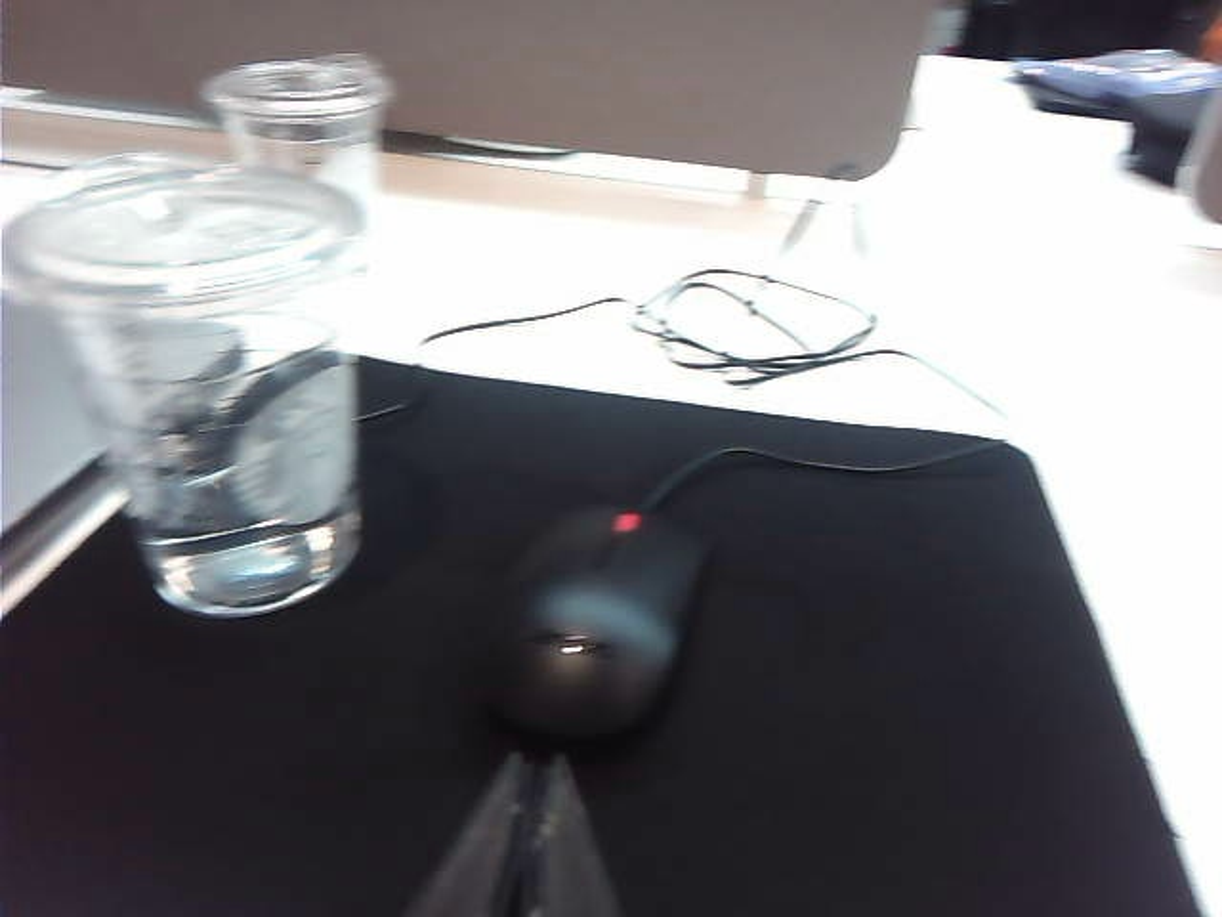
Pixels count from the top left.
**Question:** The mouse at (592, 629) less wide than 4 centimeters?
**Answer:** no

